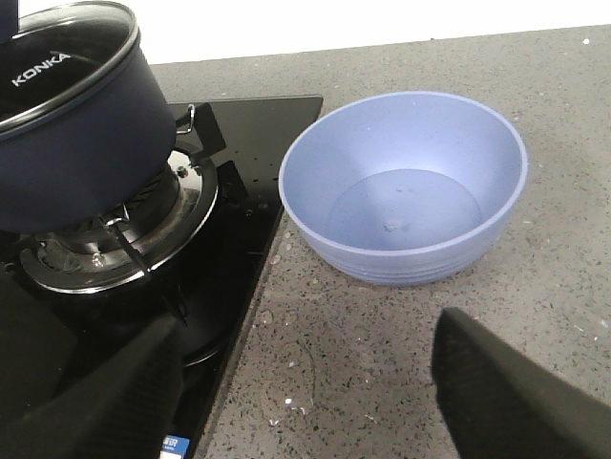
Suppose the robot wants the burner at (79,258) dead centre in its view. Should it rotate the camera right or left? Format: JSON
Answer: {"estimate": "left"}
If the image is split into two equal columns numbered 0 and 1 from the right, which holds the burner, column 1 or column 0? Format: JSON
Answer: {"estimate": "column 1"}
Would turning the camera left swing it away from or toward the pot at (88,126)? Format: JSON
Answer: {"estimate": "toward"}
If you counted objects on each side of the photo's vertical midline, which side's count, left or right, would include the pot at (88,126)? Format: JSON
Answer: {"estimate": "left"}
